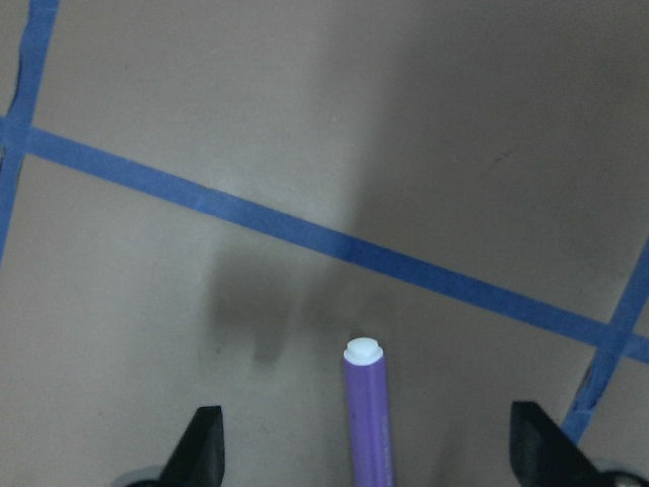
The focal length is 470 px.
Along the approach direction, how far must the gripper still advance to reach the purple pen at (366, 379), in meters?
0.017
